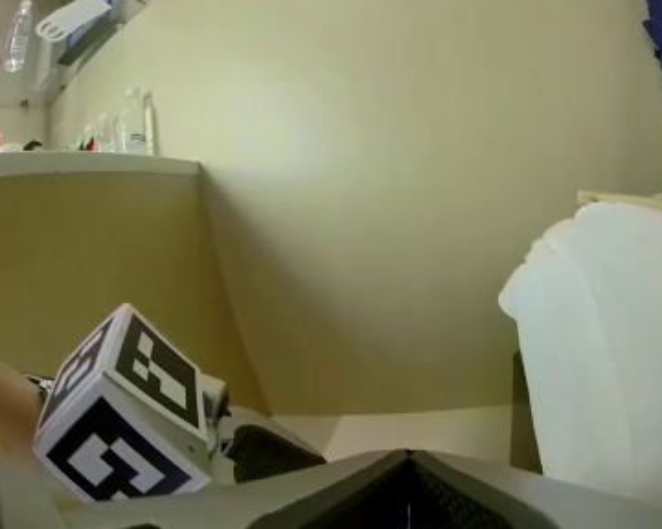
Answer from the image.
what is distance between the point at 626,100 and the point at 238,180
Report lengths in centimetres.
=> Around 67.4cm.
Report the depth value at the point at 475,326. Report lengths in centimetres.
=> Around 41.7cm.
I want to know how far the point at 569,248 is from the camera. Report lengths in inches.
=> Around 7.3in.
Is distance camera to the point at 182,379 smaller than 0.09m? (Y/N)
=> N.
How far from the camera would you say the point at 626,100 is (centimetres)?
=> Around 25.9cm.
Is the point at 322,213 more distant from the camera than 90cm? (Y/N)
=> N.
